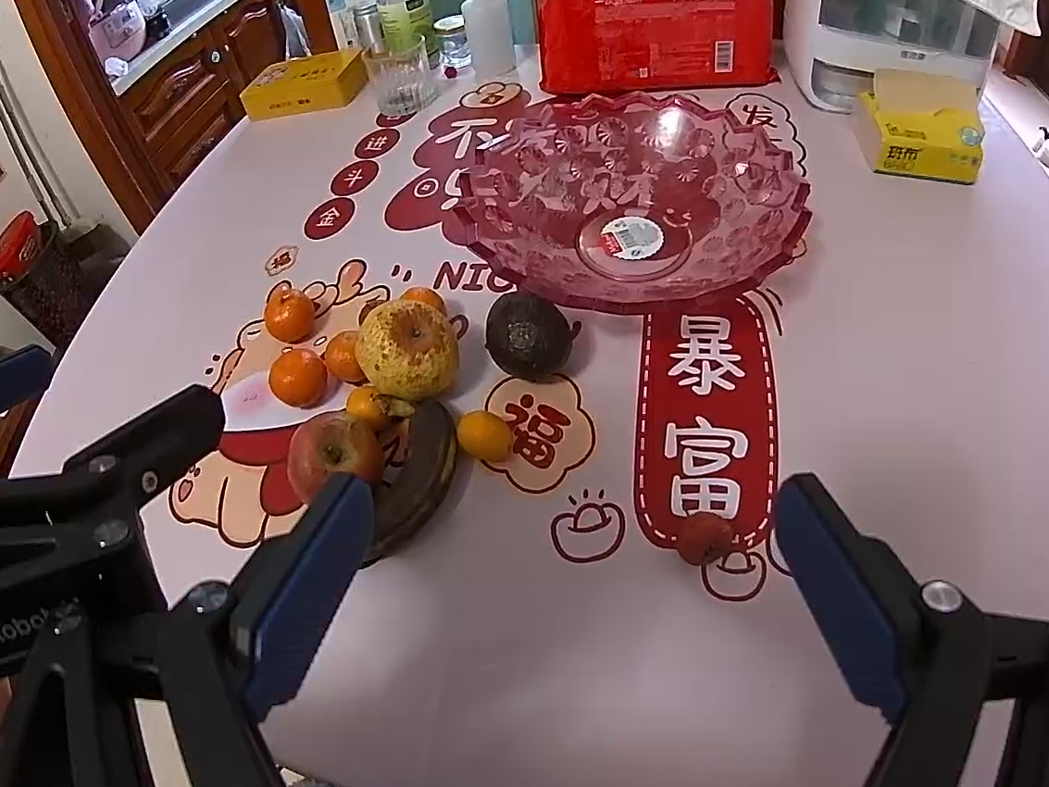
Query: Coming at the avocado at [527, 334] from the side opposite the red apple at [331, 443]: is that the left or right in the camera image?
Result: right
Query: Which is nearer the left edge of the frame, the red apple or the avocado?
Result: the red apple
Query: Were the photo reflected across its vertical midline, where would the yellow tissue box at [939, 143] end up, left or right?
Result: left
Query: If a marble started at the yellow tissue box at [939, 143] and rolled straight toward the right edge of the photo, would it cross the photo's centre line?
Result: no
